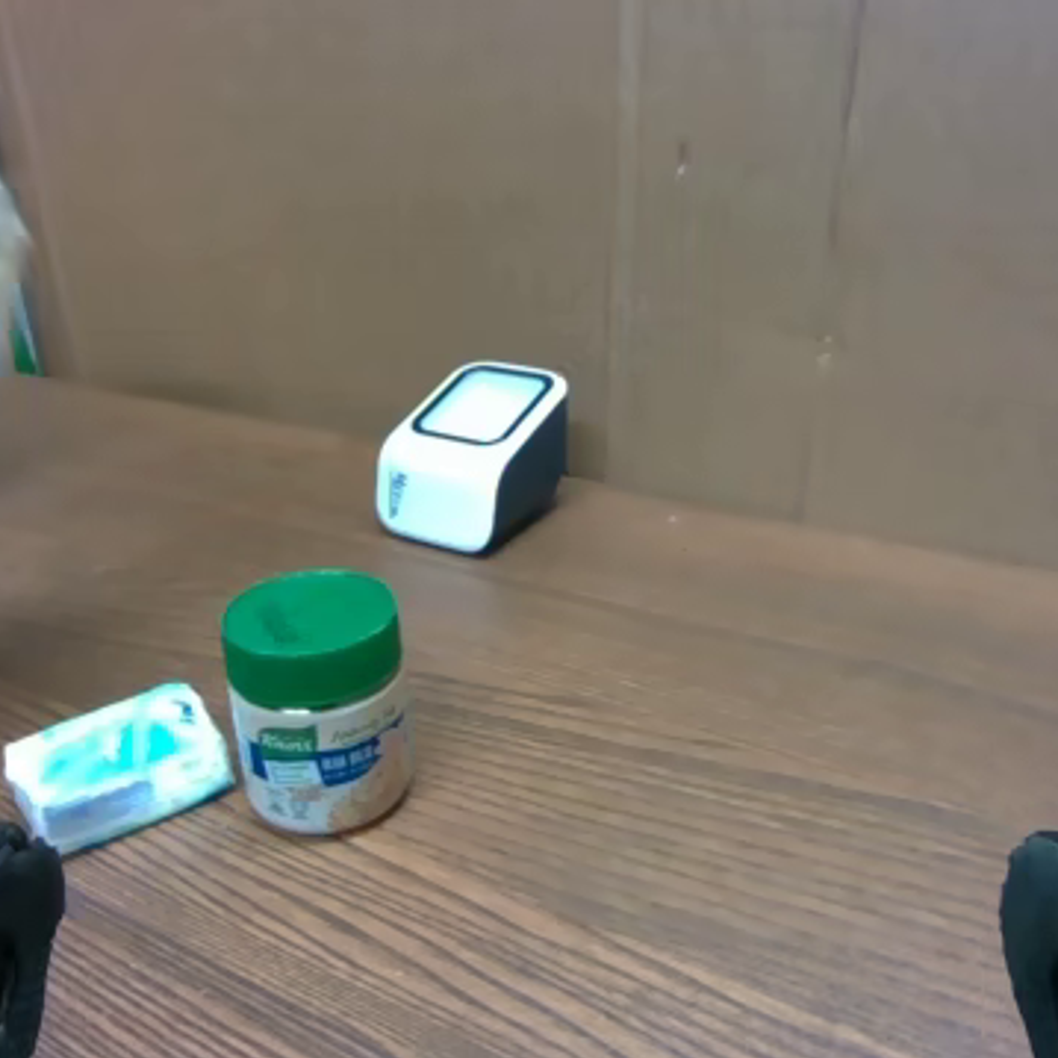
- How far is the jar from where the picture was taken?
- About 355 millimeters.
- What width must the gripper clear to close on the jar?
- About 65 millimeters.
- Actual length of the jar, please.
- About 100 millimeters.
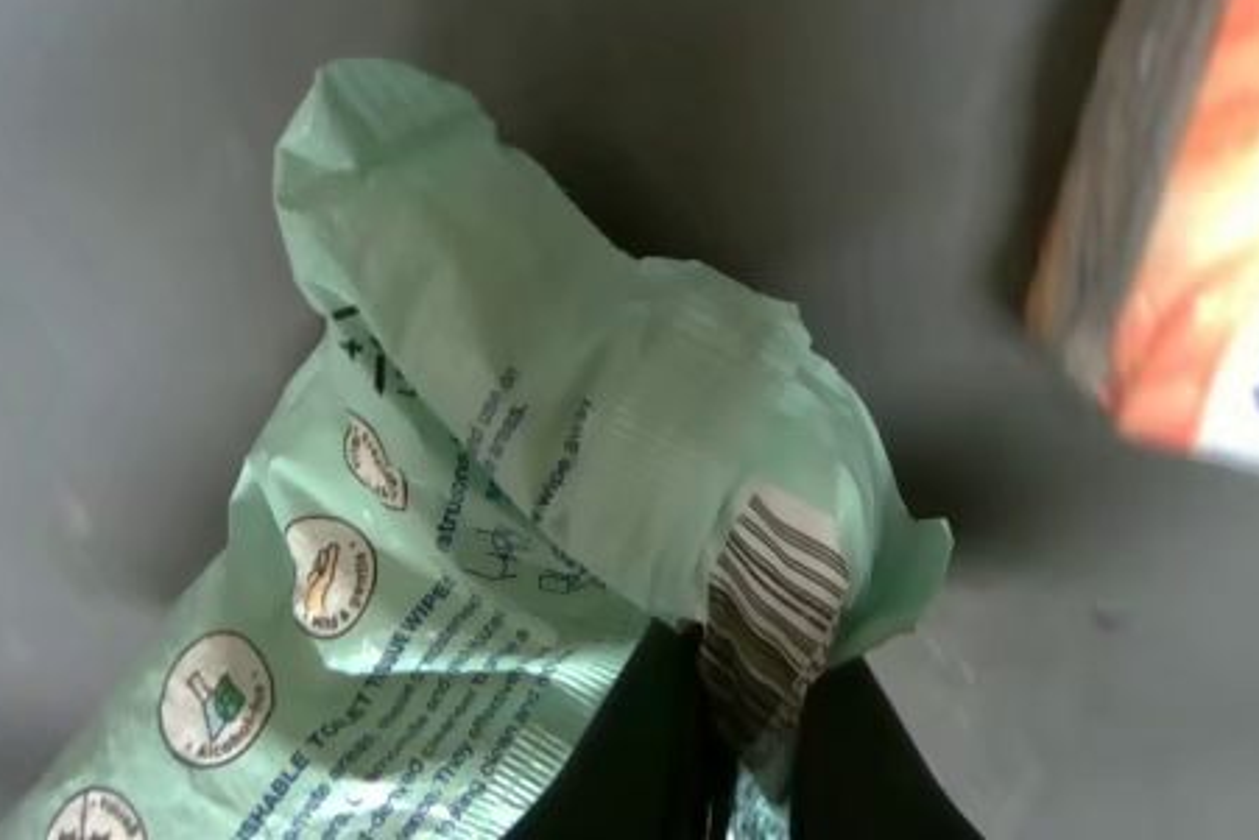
- How far is the white barcode label from where the picture was taken?
- About 81 millimeters.
- What width must the gripper clear to close on the white barcode label?
- About 11 millimeters.
- Actual length of the white barcode label, please.
- About 23 millimeters.
